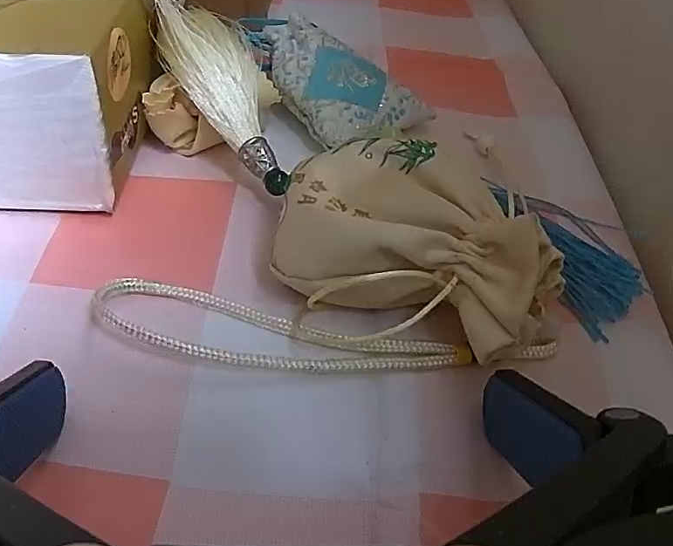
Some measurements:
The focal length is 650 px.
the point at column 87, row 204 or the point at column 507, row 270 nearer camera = the point at column 507, row 270
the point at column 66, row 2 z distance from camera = 18.2 centimeters
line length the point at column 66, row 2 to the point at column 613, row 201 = 21.2 centimeters
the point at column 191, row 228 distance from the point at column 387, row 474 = 10.0 centimeters
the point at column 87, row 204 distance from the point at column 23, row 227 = 2.4 centimeters
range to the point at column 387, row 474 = 14.3 centimeters
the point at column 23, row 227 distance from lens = 19.4 centimeters
